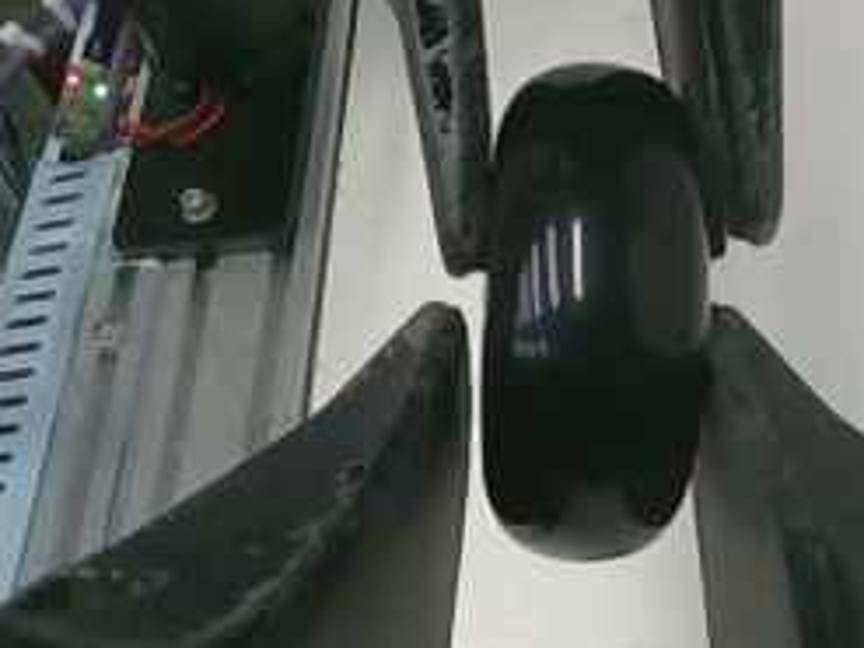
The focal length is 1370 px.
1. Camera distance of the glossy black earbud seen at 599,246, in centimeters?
12.0
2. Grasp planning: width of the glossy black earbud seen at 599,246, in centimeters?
2.0
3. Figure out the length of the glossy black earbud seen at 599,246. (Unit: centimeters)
4.5
